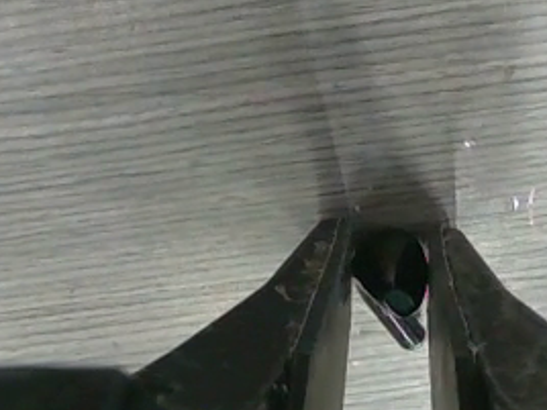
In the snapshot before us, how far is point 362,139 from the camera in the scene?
13.6 cm

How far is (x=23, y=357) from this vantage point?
17.7 centimetres

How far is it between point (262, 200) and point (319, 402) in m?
0.06

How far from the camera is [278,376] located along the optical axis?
7.9cm

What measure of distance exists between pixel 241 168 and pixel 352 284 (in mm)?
34

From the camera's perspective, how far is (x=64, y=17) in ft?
0.41

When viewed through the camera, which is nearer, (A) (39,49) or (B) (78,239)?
(A) (39,49)

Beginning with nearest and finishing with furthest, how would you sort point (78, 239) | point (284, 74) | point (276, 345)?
point (276, 345), point (284, 74), point (78, 239)

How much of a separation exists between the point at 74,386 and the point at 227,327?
0.196 ft

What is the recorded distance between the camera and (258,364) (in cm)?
8.4

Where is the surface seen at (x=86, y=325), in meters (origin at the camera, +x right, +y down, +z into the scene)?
(-0.037, 0.024, 0.170)

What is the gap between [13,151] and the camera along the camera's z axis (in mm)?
142

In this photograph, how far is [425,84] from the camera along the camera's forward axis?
0.13 meters

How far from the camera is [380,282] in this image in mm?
147

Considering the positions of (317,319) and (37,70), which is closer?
(317,319)

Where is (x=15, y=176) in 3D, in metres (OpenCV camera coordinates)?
(-0.044, -0.005, 0.146)

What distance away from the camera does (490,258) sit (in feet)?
0.50

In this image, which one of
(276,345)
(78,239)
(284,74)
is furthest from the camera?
(78,239)

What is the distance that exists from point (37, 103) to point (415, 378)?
9.7 centimetres

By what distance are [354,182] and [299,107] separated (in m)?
0.02

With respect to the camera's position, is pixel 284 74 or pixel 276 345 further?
pixel 284 74

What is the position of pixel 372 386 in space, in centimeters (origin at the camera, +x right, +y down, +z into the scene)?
(2.2, 4.0, 17.9)
